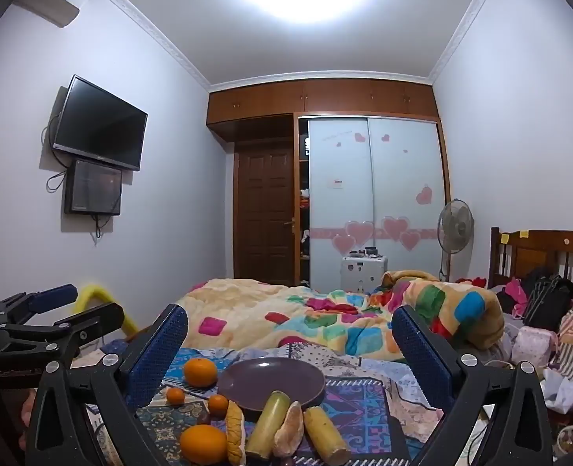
* **less depth (pixel (363, 200) vs pixel (238, 229)):** pixel (363, 200)
* **less depth (pixel (246, 108) vs pixel (443, 69)):** pixel (443, 69)
* **distance camera to pixel (396, 177):** 2.13 m
* **pixel (430, 248) depth (from camera):** 2.04 m
* **3D distance between pixel (198, 127) and pixel (246, 108):** 0.55 m
* **pixel (198, 127) depth (from camera):** 2.33 m
